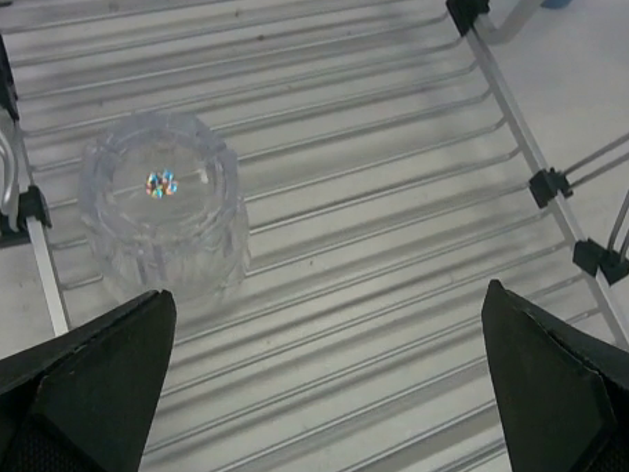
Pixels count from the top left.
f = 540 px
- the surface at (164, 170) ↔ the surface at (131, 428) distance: 13 centimeters
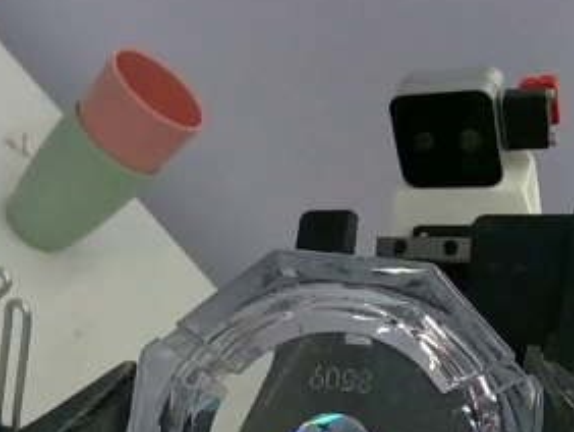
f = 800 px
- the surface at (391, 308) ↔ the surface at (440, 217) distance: 18 centimeters
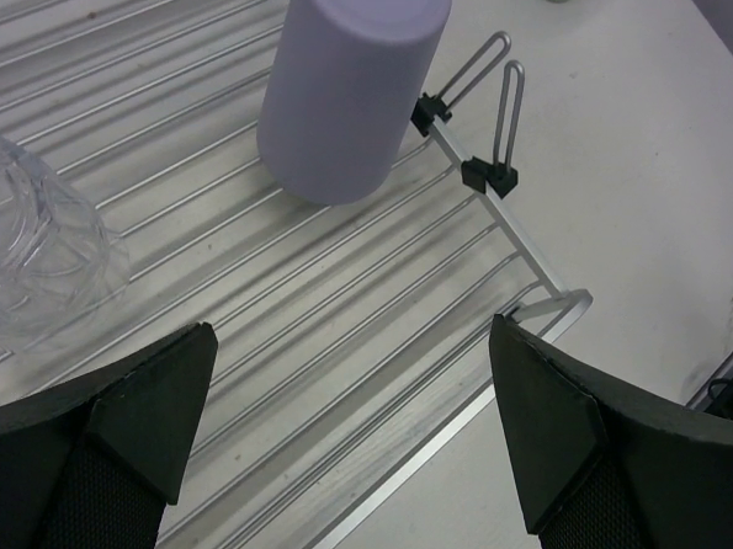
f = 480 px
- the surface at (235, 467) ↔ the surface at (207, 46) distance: 29 centimeters
